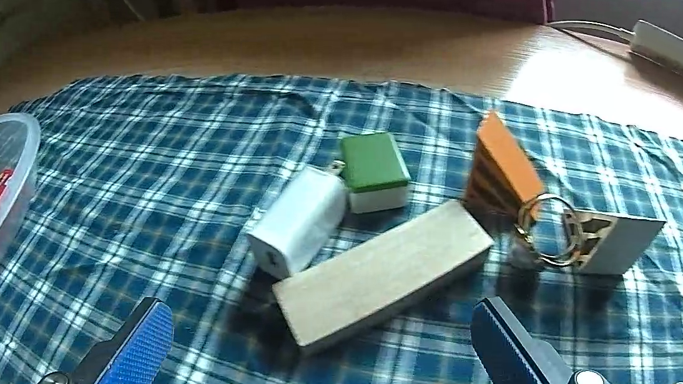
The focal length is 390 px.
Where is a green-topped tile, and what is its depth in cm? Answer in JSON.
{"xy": [376, 170], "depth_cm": 18.5}
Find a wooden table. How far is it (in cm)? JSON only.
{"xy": [259, 40], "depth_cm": 35.3}
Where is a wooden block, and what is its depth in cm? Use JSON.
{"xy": [384, 280], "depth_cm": 14.6}
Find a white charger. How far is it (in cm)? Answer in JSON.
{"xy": [299, 221], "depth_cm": 15.3}
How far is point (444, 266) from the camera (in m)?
0.147
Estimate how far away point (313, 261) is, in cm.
17.2
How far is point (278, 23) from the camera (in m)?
0.383
